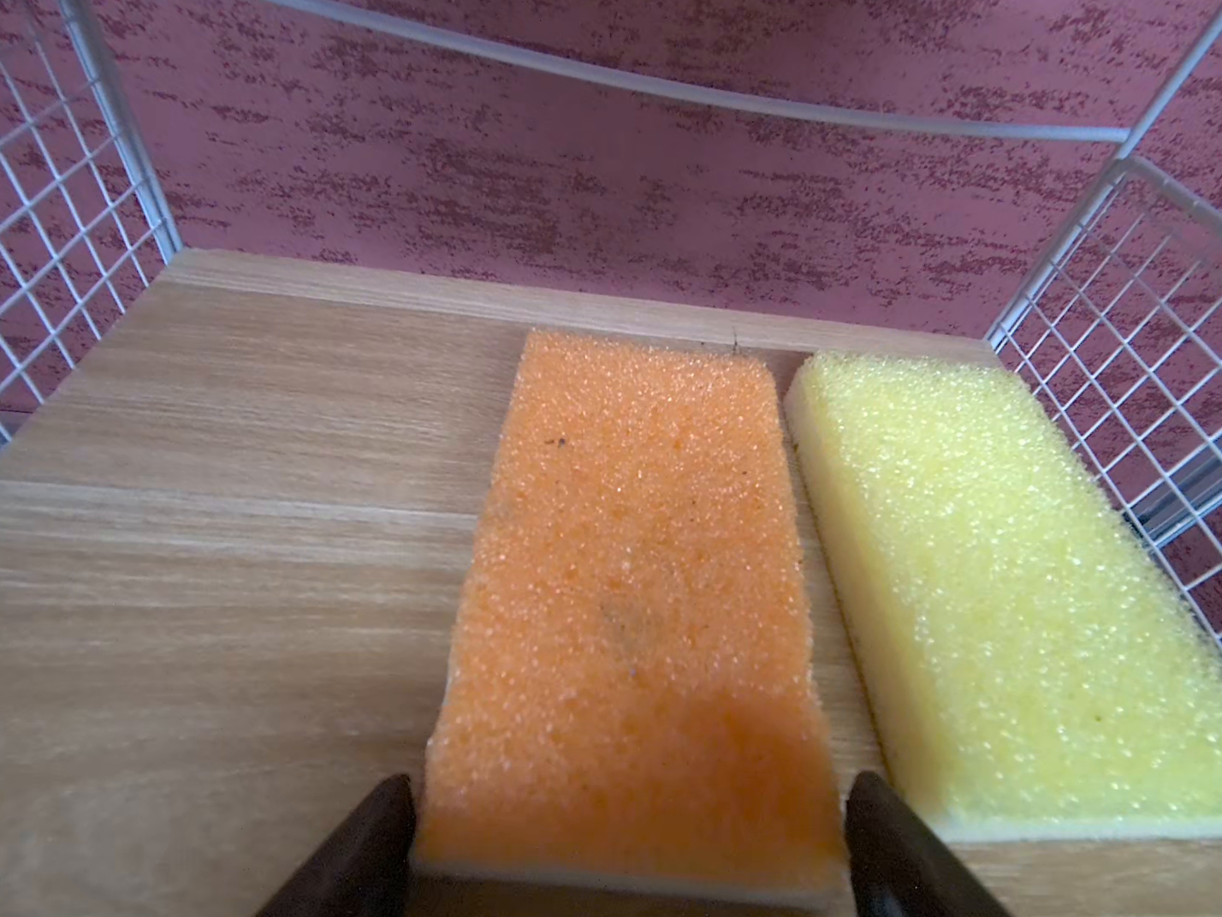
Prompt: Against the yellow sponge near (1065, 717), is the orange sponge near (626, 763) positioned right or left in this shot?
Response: left

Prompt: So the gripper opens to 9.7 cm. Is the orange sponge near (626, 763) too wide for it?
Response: no

